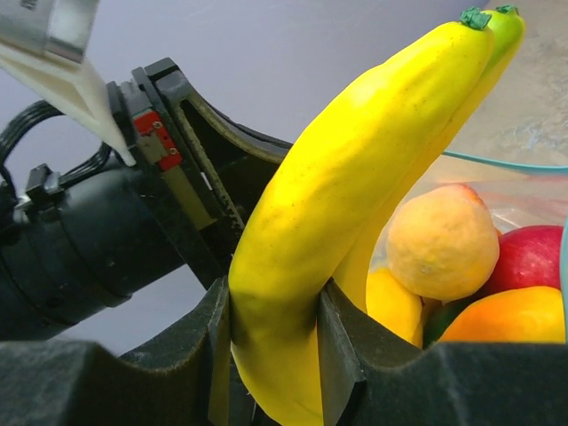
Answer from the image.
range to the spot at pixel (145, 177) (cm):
12.7
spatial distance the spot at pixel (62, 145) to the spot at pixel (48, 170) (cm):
37.7
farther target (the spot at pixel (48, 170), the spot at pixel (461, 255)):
spot at pixel (461, 255)
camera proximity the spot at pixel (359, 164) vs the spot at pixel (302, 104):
spot at pixel (359, 164)
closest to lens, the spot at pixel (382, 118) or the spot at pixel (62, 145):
spot at pixel (382, 118)
